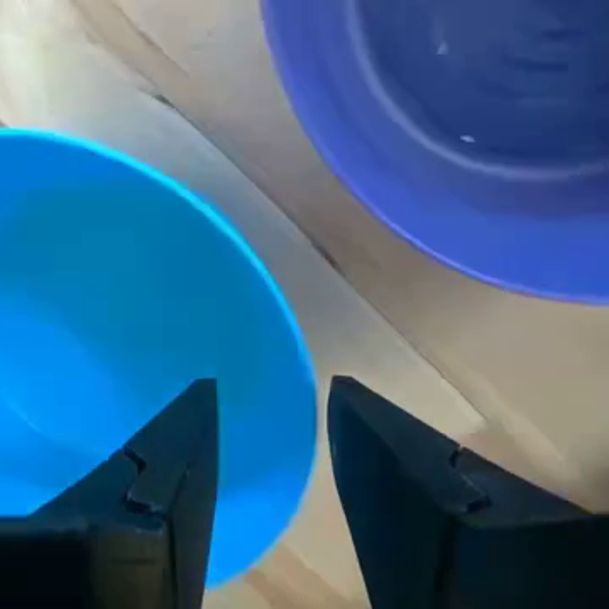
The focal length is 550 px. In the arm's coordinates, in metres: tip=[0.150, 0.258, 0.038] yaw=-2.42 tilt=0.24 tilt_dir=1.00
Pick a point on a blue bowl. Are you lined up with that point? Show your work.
Blue bowl: at (41, 330)
Going straight down, the gripper lands at: (306, 302)
Error right in the picture ≈ -0.077 m
Error up in the picture ≈ -0.011 m
Picture right, in the arm's axes = (cos(yaw), sin(yaw)) = (cos(-2.42), sin(-2.42)) = (-0.751, -0.661)
Picture up, in the arm's axes = (-sin(yaw), cos(yaw)) = (0.661, -0.751)
Move = error right * picture right + error up * picture up = -0.077 * (-0.751, -0.661) + (-0.011) * (0.661, -0.751) = (0.051, 0.059) m
Target = tip + move = (0.150, 0.258) + (0.051, 0.059) = (0.201, 0.317) m
Distance to move = sqrt(0.051^2 + 0.059^2) = 0.078 m
Lined up (within 0.02 m)? 0.078 >= 0.02, so no
